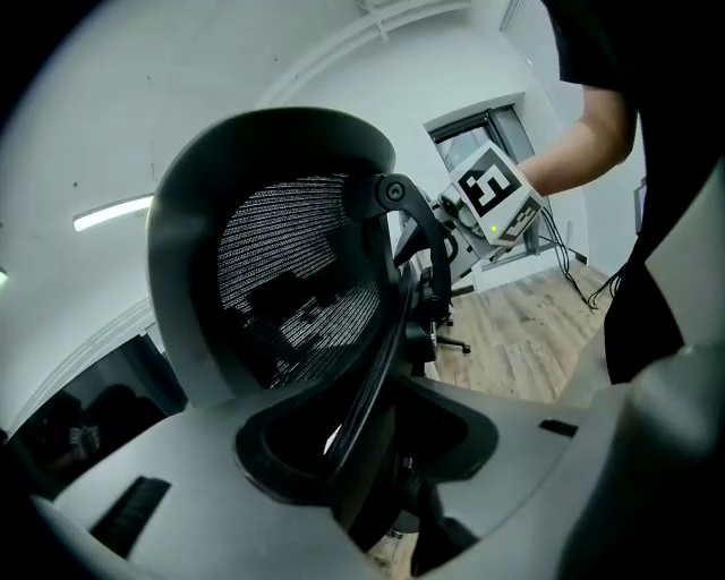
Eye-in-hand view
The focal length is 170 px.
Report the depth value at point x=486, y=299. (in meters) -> roughly 1.621 meters
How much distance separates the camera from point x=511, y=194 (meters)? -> roughly 0.118 meters
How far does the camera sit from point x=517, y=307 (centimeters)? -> roughly 126.4 centimeters
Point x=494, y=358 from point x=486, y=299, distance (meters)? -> roughly 0.812 meters
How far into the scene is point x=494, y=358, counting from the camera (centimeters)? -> roughly 102.5 centimeters
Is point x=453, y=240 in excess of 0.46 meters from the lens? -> no
